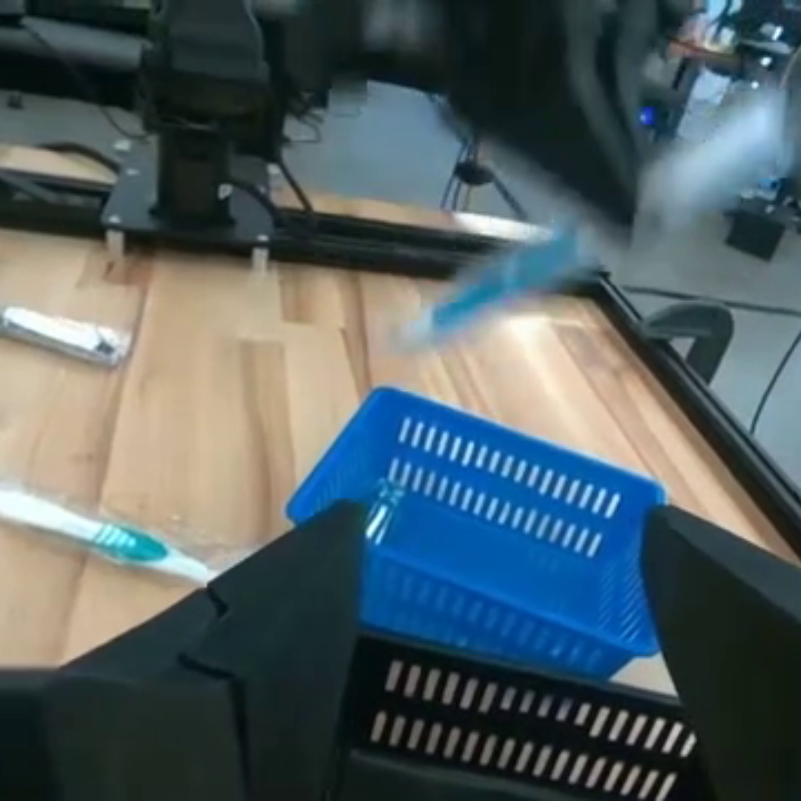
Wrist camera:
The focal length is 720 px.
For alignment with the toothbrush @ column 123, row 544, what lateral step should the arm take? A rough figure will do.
Left 6 inches

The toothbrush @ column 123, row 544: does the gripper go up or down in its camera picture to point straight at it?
Down

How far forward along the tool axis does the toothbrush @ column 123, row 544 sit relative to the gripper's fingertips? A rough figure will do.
~7 inches

